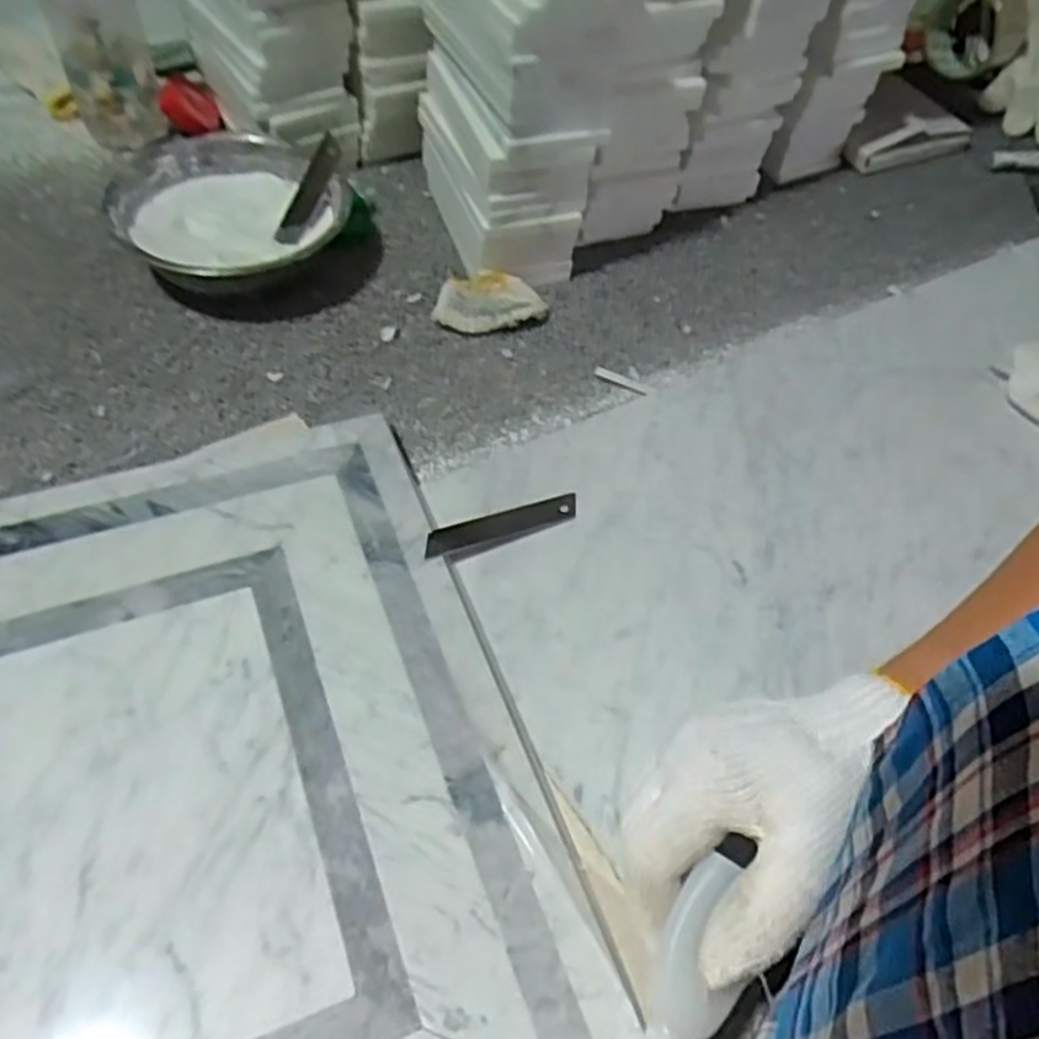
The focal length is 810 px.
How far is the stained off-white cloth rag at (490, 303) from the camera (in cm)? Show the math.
Edges: (431, 318), (546, 303)
Actual size ≈ 8.5 cm
Apparent size = sqrt((546 - 431)^2 + (318 - 303)^2) = 116 px
Depth = focal length * actual size / apparent size = 810 * 8.5 / 116 = 59.4 cm
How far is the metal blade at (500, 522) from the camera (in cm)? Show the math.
Edges: (424, 551), (576, 510)
Actual size ≈ 9.1 cm
Apparent size = sqrt((576 - 424)^2 + (551 - 510)^2) = 157 px
Depth = focal length * actual size / apparent size = 810 * 9.1 / 157 = 46.9 cm
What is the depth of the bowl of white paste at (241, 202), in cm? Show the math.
Edges: (102, 201), (356, 201)
Actual size ≈ 18.6 cm
Apparent size = 356 - 102 = 254 px
Depth = focal length * actual size / apparent size = 810 * 18.6 / 254 = 59.3 cm
